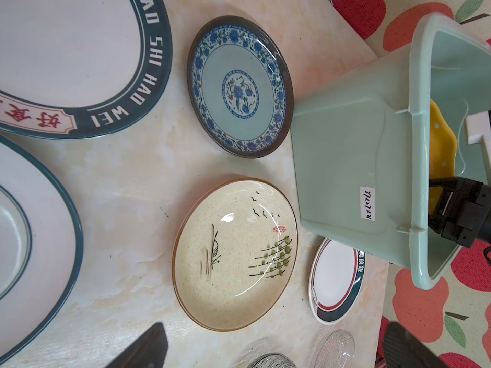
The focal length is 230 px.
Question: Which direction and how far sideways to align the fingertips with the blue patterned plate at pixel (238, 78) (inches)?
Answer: 1.7 in left

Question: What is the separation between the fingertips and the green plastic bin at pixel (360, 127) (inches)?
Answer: ~8.2 in

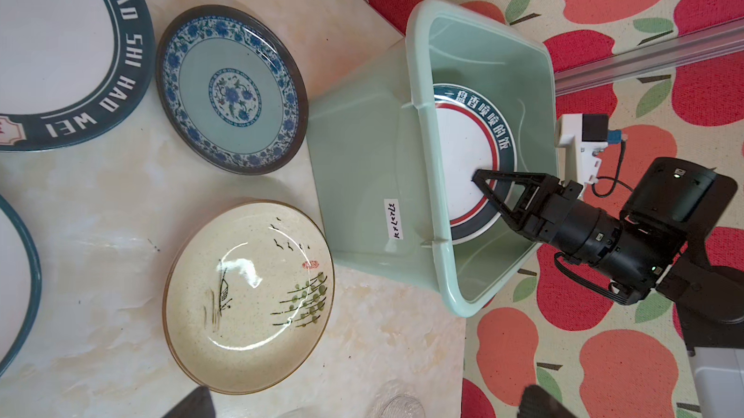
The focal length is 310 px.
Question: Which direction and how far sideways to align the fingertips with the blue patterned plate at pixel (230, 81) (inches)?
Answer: 5.3 in left

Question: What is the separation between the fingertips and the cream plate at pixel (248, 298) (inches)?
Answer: ~10.5 in

